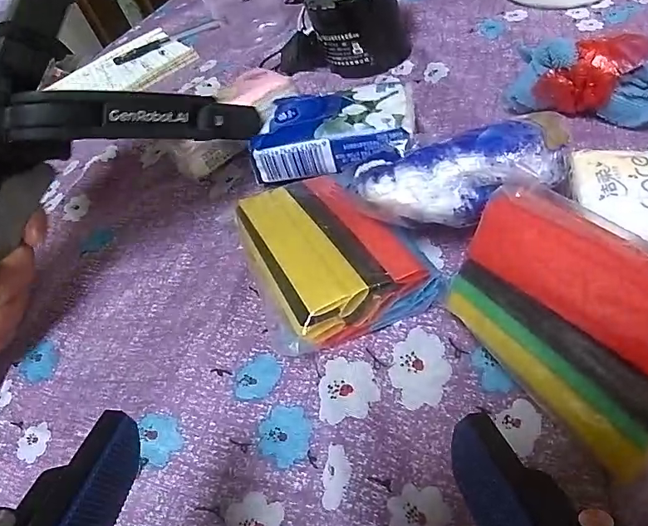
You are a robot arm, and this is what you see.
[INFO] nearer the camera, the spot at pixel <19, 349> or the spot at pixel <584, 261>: The spot at pixel <584, 261>.
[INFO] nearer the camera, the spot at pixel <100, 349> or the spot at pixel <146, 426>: The spot at pixel <146, 426>.
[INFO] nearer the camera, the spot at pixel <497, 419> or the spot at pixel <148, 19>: The spot at pixel <497, 419>.
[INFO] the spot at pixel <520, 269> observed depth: 13.2 centimetres.
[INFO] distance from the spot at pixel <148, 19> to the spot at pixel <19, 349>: 57.9 centimetres.
